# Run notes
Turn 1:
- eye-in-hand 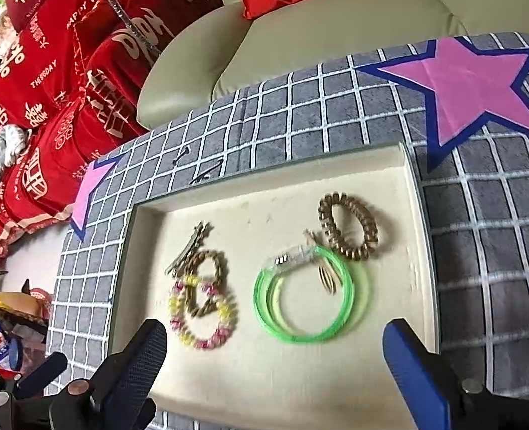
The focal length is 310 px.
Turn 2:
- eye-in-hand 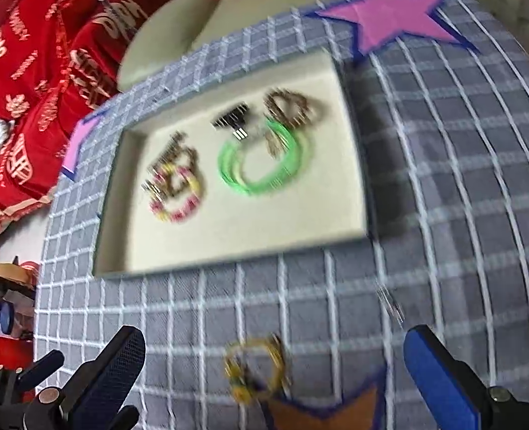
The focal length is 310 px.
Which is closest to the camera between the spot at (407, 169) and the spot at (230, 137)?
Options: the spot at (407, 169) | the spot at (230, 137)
the spot at (407, 169)
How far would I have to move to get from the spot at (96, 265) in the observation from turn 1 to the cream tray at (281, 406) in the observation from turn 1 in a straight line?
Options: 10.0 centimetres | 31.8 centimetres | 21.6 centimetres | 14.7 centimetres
31.8 centimetres
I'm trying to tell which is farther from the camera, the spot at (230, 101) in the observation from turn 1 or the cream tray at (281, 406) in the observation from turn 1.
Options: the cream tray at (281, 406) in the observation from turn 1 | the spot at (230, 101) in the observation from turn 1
the spot at (230, 101) in the observation from turn 1
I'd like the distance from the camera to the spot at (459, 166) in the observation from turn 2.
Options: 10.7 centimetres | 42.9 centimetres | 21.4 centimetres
21.4 centimetres
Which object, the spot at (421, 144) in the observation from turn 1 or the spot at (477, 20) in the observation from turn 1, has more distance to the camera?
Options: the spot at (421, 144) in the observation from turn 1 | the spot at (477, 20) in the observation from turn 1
the spot at (477, 20) in the observation from turn 1
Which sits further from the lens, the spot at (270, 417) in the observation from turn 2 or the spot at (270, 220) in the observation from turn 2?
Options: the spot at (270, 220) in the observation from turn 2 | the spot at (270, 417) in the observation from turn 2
the spot at (270, 220) in the observation from turn 2
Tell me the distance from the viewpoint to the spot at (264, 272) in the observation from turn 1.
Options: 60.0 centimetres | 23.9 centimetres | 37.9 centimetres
23.9 centimetres
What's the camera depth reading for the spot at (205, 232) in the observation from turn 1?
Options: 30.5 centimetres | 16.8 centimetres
30.5 centimetres
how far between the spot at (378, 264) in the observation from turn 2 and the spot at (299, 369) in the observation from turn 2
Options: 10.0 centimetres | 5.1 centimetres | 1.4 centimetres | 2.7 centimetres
10.0 centimetres
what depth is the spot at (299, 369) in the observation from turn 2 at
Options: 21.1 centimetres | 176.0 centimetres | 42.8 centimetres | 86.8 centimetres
21.1 centimetres
